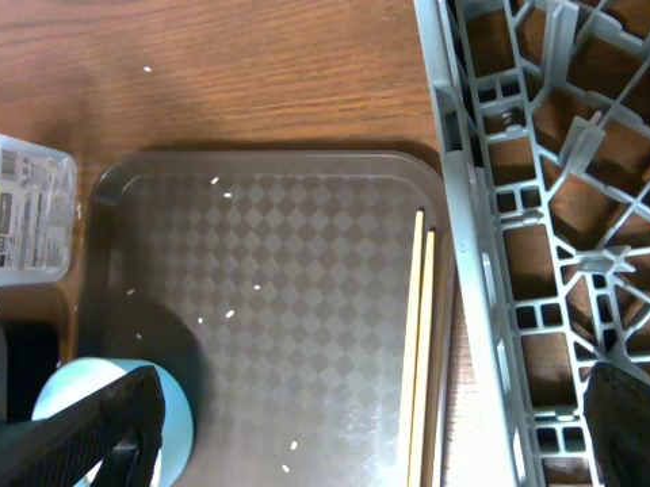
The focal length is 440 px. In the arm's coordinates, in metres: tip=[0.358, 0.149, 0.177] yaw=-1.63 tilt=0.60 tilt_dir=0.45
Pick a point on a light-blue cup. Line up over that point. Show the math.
Light-blue cup: pixel (85, 374)
Going straight down, the gripper lands at: (475, 323)
Error right in the picture ≈ -0.264 m
Error up in the picture ≈ -0.040 m
Picture right, in the arm's axes = (cos(yaw), sin(yaw)) = (cos(-1.63), sin(-1.63)) = (-0.059, -0.998)
Picture up, in the arm's axes = (-sin(yaw), cos(yaw)) = (0.998, -0.059)
Move = error right × picture right + error up × picture up = -0.264 × (-0.059, -0.998) + (-0.040) × (0.998, -0.059) = (-0.024, 0.266) m
Goal = tip + move = (0.358, 0.149) + (-0.024, 0.266) = (0.334, 0.415) m
Length of the move = √((-0.024)² + 0.266²) = 0.267 m
Lined up before moving (within 0.02 m)? 0.267 ≥ 0.02, so no
